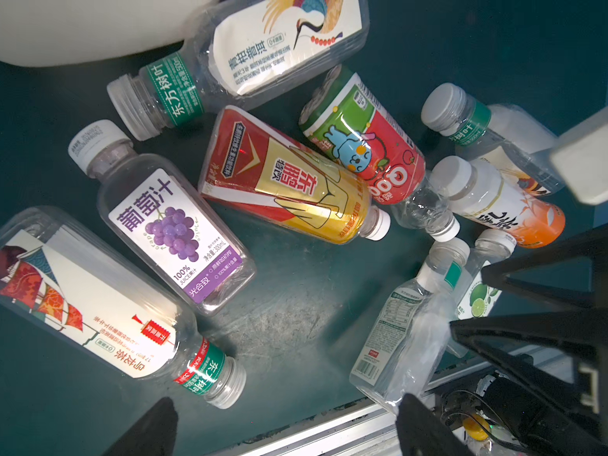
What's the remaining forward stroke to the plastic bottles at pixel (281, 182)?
14 cm
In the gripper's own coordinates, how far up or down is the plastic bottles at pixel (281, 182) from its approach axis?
up 4 cm
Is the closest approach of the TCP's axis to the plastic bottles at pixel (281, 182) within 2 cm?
no
